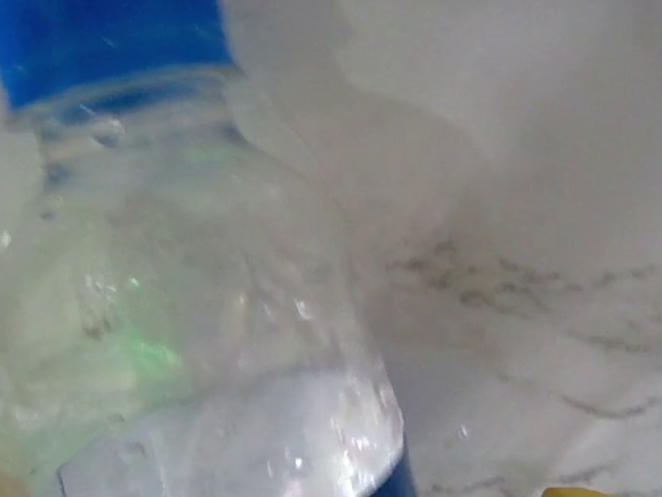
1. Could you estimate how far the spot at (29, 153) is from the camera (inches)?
4.1 inches
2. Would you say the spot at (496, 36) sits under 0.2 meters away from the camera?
yes
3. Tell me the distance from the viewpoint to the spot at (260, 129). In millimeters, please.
106 millimeters
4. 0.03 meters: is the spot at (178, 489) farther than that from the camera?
yes
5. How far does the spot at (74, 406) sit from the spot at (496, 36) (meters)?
0.086 meters
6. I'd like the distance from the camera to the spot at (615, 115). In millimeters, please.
111 millimeters
